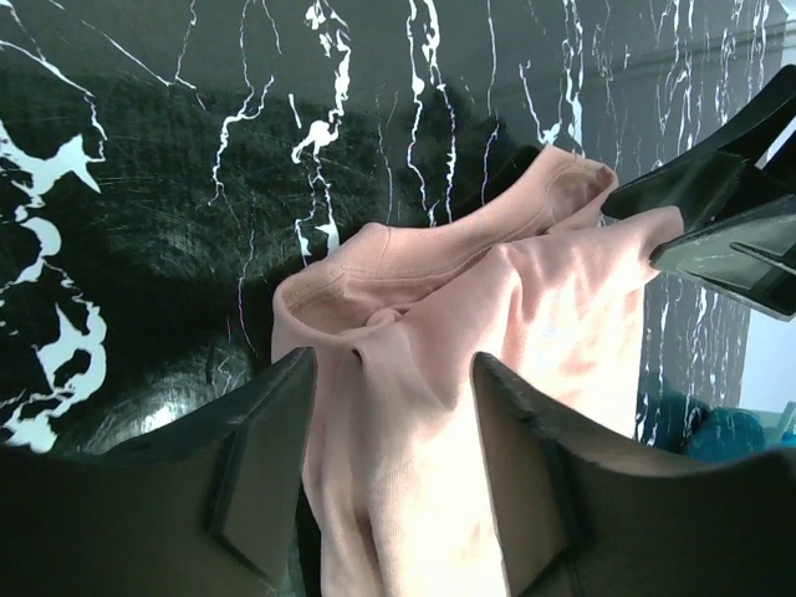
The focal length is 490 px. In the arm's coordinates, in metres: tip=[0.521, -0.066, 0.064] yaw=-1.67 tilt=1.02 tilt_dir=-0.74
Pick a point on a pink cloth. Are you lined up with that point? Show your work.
Pink cloth: at (524, 282)
Spot straight below the gripper: (393, 365)
Offset right in the image ≈ 0.087 m
Offset up in the image ≈ 0.021 m
Image right, in the arm's axes = (cos(yaw), sin(yaw)) = (cos(-1.67), sin(-1.67)) = (-0.099, -0.995)
Image up, in the arm's axes = (-sin(yaw), cos(yaw)) = (0.995, -0.099)
Move = offset right * image right + offset up * image up = 0.087 * (-0.099, -0.995) + 0.021 * (0.995, -0.099) = (0.012, -0.089) m
Target = tip + move = (0.521, -0.066) + (0.012, -0.089) = (0.533, -0.155) m
Length of the move = sqrt(0.012^2 + (-0.089)^2) = 0.090 m
Lined up (within 0.02 m)? 0.090 >= 0.02, so no
